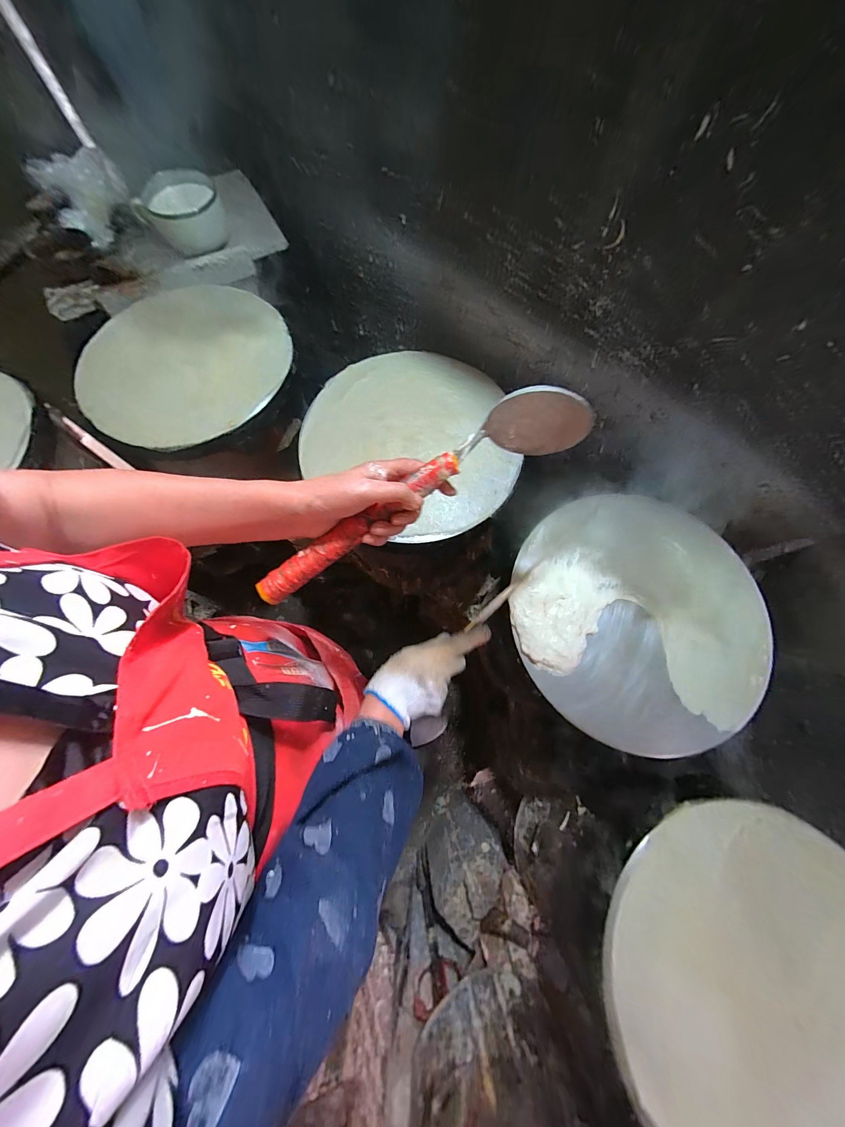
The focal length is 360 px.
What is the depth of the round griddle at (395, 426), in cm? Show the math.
Opposite edges: (297, 458), (523, 458)
Real size ≈ 40.8 cm
Size in pixels = 523 − 297 = 226 px
Distance = focal length × real size ÷ size in pixels = 360 × 40.8 ÷ 226 = 65.0 cm
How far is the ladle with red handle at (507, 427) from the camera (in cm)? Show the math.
Opposite edges: (256, 584), (590, 405)
Real size ≈ 37.3 cm
Size in pixels = √((590 − 256)² + (584 − 405)²) = 379 px
Distance = focal length × real size ÷ size in pixels = 360 × 37.3 ÷ 379 = 35.4 cm
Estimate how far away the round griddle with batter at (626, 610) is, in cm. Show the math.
Opposite edges: (641, 495), (641, 757)
Real size ≈ 39.0 cm
Size in pixels = 757 − 495 = 262 px
Distance = focal length × real size ÷ size in pixels = 360 × 39.0 ÷ 262 = 53.6 cm
